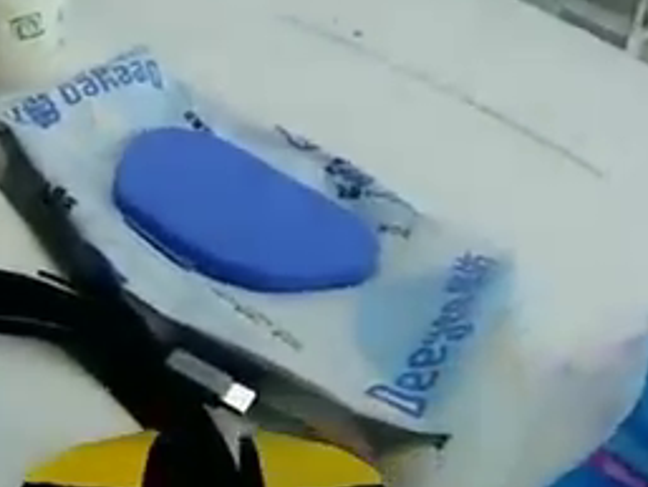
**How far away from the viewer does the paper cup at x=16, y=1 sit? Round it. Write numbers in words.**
twenty-two centimetres

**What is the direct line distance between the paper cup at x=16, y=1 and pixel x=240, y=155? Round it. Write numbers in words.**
fourteen centimetres

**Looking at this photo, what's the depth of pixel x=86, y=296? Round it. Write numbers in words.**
fifteen centimetres

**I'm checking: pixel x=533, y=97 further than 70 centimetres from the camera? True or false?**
false

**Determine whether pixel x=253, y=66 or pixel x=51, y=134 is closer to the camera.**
pixel x=51, y=134

